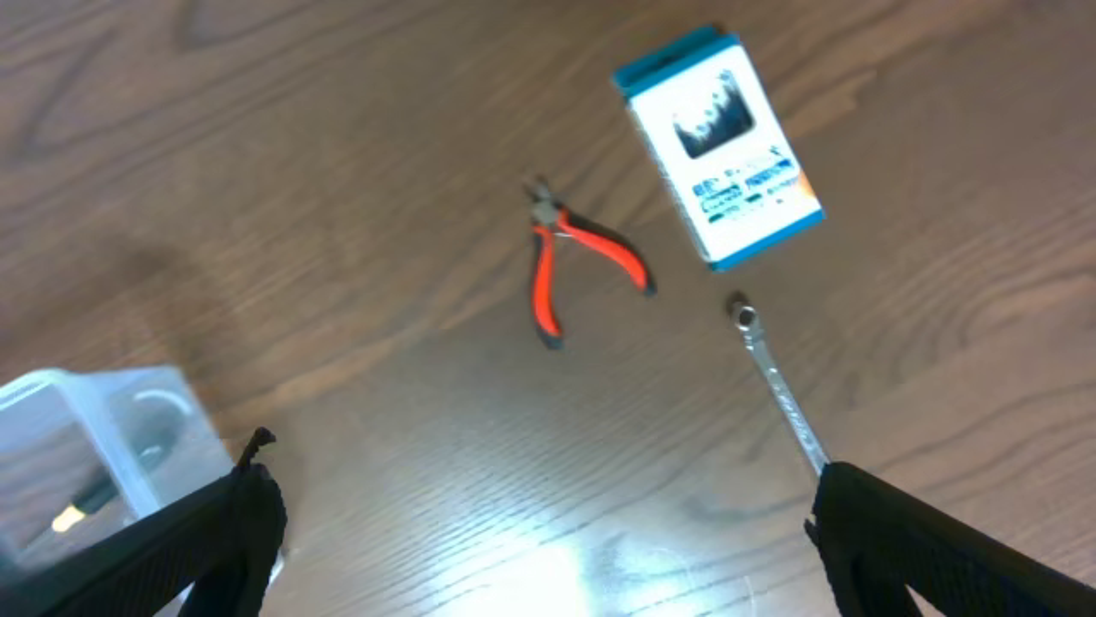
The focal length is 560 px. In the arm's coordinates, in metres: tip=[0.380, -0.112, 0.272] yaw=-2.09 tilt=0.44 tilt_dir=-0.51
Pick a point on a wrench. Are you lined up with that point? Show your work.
Wrench: pixel (744, 314)
Where the gripper would land: (546, 361)
Gap right in the picture ≈ 0.131 m
Gap up in the picture ≈ 0.032 m
Picture right, in the arm's axes = (cos(yaw), sin(yaw)) = (cos(-2.09), sin(-2.09)) = (-0.496, -0.868)
Picture up, in the arm's axes = (-sin(yaw), cos(yaw)) = (0.868, -0.496)
Move = gap right × picture right + gap up × picture up = 0.131 × (-0.496, -0.868) + 0.032 × (0.868, -0.496) = (-0.037, -0.130) m
Target = tip + move = (0.380, -0.112) + (-0.037, -0.130) = (0.343, -0.242) m
Length of the move = √((-0.037)² + (-0.130)²) = 0.135 m
Lined up (within 0.02 m)? 0.135 ≥ 0.02, so no
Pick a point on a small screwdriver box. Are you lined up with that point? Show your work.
Small screwdriver box: pixel (690, 86)
Where the gripper would land: (546, 361)
Gap right in the picture ≈ 0.091 m
Gap up in the picture ≈ 0.176 m
Picture right, in the arm's axes = (cos(yaw), sin(yaw)) = (cos(-2.09), sin(-2.09)) = (-0.496, -0.868)
Picture up, in the arm's axes = (-sin(yaw), cos(yaw)) = (0.868, -0.496)
Move = gap right × picture right + gap up × picture up = 0.091 × (-0.496, -0.868) + 0.176 × (0.868, -0.496) = (0.108, -0.166) m
Target = tip + move = (0.380, -0.112) + (0.108, -0.166) = (0.488, -0.278) m
Length of the move = √(0.108² + (-0.166)²) = 0.198 m
Lined up (within 0.02 m)? 0.198 ≥ 0.02, so no
